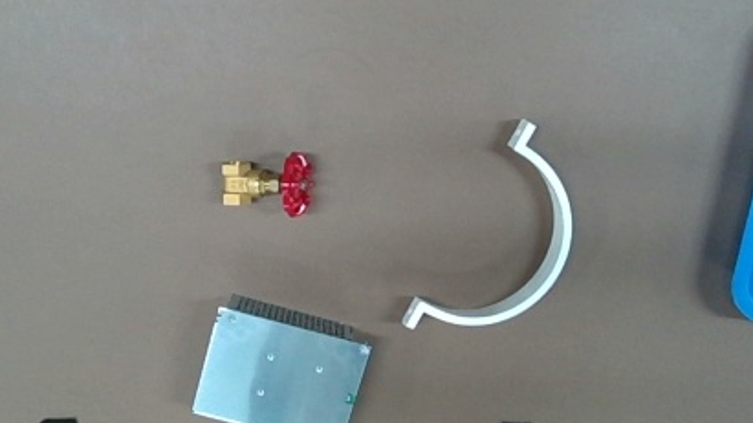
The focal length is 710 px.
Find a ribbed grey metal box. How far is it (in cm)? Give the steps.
Position in the image: (284, 368)
Opposite edges: (207, 352), (358, 390)
Size in pixels = √((358 - 207)² + (390 - 352)²) = 156 px
Physical size ≈ 12.9 cm
Distance from the camera = focal length × physical size / size in pixels = 710 × 12.9 / 156 = 58.7 cm
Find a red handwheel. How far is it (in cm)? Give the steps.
Position in the image: (297, 184)
Opposite edges: (296, 152), (296, 216)
Size in pixels = 216 - 152 = 64 px
Physical size ≈ 5.1 cm
Distance from the camera = focal length × physical size / size in pixels = 710 × 5.1 / 64 = 56.6 cm
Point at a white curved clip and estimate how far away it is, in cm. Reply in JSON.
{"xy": [534, 290], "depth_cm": 59.7}
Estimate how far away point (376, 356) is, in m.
0.63
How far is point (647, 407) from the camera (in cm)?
63.9
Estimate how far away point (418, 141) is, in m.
0.59
